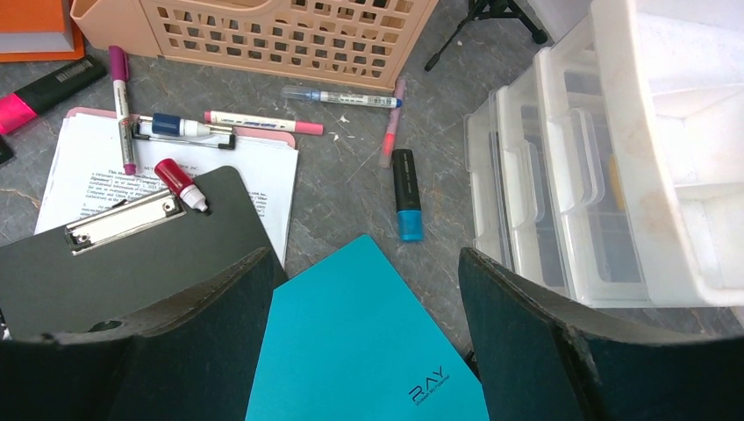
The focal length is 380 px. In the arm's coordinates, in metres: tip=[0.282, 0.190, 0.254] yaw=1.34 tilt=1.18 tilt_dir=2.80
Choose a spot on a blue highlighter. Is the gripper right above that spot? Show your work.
Blue highlighter: at (404, 168)
Spot straight below the gripper: (308, 293)
Offset right in the picture ≈ 0.100 m
Offset up in the picture ≈ 0.138 m
Picture right, in the arm's axes = (cos(yaw), sin(yaw)) = (cos(1.34), sin(1.34)) = (0.229, 0.973)
Picture up, in the arm's axes = (-sin(yaw), cos(yaw)) = (-0.973, 0.229)
Move = offset right · picture right + offset up · picture up = 0.100 · (0.229, 0.973) + 0.138 · (-0.973, 0.229) = (-0.111, 0.129) m
Goal = tip + move = (0.282, 0.190) + (-0.111, 0.129) = (0.171, 0.319) m
Length of the move = √((-0.111)² + 0.129²) = 0.170 m
Lined up (within 0.02 m)? 0.170 ≥ 0.02, so no
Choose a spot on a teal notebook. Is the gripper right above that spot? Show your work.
Teal notebook: at (360, 361)
Spot straight below the gripper: (308, 293)
Offset right in the picture ≈ 0.048 m
Offset up in the picture ≈ -0.061 m
Picture right, in the arm's axes = (cos(yaw), sin(yaw)) = (cos(1.34), sin(1.34)) = (0.229, 0.973)
Picture up, in the arm's axes = (-sin(yaw), cos(yaw)) = (-0.973, 0.229)
Move = offset right · picture right + offset up · picture up = 0.048 · (0.229, 0.973) + (-0.061) · (-0.973, 0.229) = (0.070, 0.033) m
Goal = tip + move = (0.282, 0.190) + (0.070, 0.033) = (0.352, 0.223) m
Length of the move = √(0.070² + 0.033²) = 0.077 m
Lined up (within 0.02 m)? 0.077 ≥ 0.02, so no
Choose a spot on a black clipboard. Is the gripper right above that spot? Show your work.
Black clipboard: at (94, 269)
Spot straight below the gripper: (308, 293)
Offset right in the picture ≈ -0.187 m
Offset up in the picture ≈ 0.018 m
Picture right, in the arm's axes = (cos(yaw), sin(yaw)) = (cos(1.34), sin(1.34)) = (0.229, 0.973)
Picture up, in the arm's axes = (-sin(yaw), cos(yaw)) = (-0.973, 0.229)
Move = offset right · picture right + offset up · picture up = -0.187 · (0.229, 0.973) + 0.018 · (-0.973, 0.229) = (-0.060, -0.178) m
Goal = tip + move = (0.282, 0.190) + (-0.060, -0.178) = (0.222, 0.012) m
Length of the move = √((-0.060)² + (-0.178)²) = 0.188 m
Lined up (within 0.02 m)? 0.188 ≥ 0.02, so no
